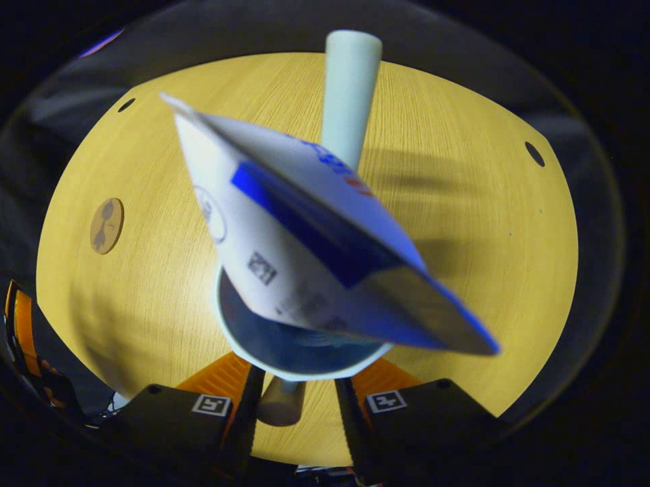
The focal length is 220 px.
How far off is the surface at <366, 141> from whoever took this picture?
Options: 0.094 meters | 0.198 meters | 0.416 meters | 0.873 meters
0.198 meters
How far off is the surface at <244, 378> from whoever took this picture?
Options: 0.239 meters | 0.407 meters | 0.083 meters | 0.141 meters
0.083 meters
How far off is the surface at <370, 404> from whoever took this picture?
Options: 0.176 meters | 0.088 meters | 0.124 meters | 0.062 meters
0.062 meters
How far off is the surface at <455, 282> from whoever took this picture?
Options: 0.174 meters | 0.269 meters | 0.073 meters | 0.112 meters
0.174 meters
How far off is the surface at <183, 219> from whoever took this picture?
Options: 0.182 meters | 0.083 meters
0.182 meters
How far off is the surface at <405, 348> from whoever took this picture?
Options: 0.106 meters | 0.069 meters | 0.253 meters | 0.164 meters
0.164 meters
